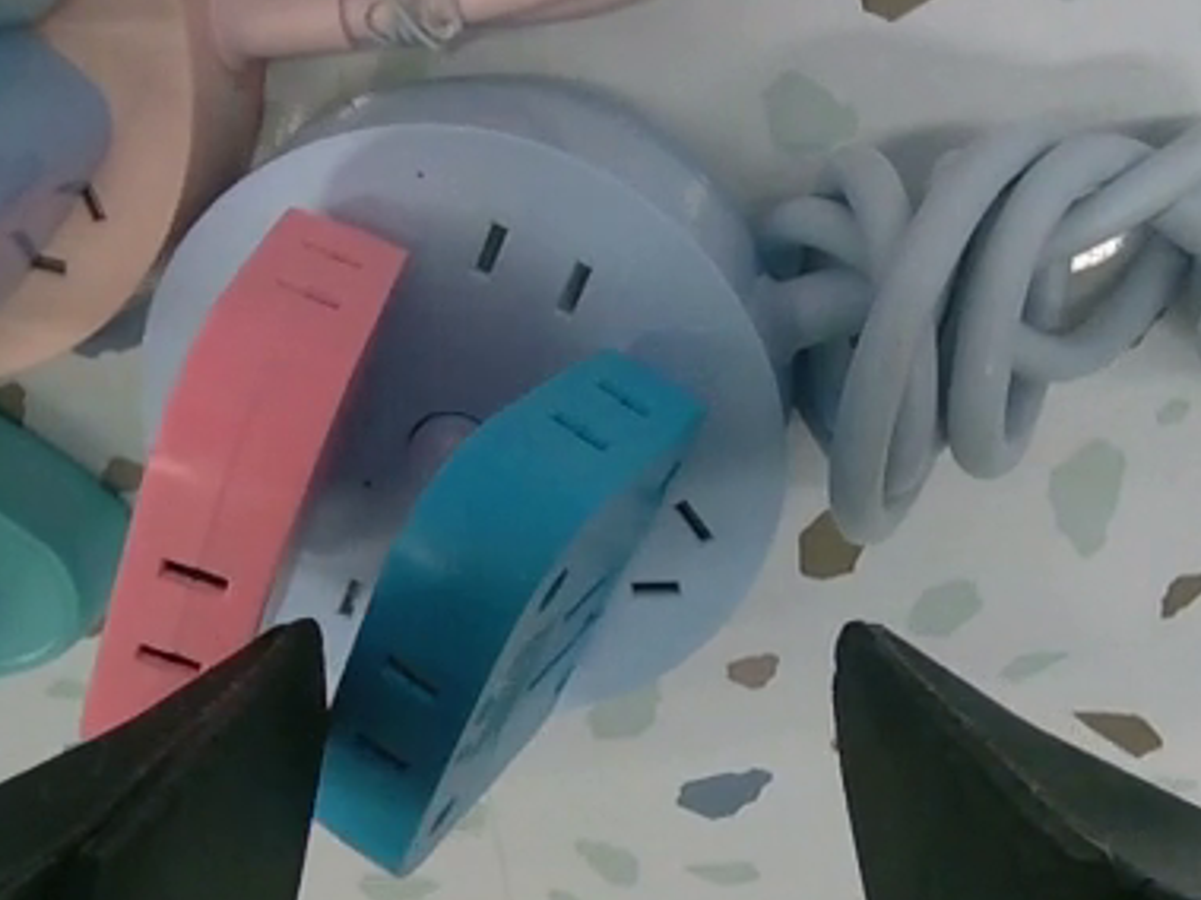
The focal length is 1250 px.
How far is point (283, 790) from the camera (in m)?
0.128
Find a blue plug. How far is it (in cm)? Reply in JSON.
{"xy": [514, 549], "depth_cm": 13.2}
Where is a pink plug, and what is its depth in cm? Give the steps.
Pixel: (274, 362)
Opposite edges: (153, 456), (301, 514)
Size in the image = sqrt((301 - 153)^2 + (514 - 456)^2) = 159 px
Actual size ≈ 1.7 cm
Distance = focal length * actual size / size in the image = 1250 * 1.7 / 159 = 13.4 cm
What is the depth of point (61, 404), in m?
0.226
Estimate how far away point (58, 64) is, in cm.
16.5
